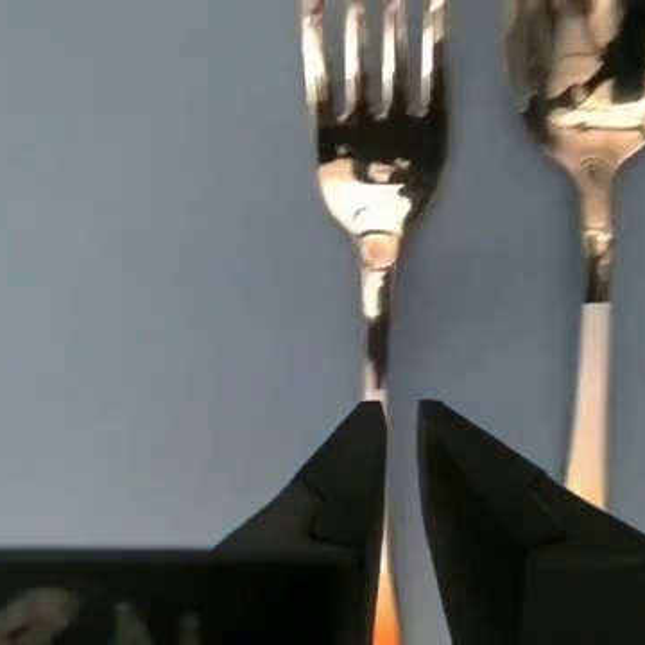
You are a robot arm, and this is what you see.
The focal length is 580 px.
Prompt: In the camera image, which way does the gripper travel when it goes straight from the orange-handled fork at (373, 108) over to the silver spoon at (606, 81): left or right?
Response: right

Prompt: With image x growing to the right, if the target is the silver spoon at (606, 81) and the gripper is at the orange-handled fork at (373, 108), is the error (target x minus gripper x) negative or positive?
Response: positive

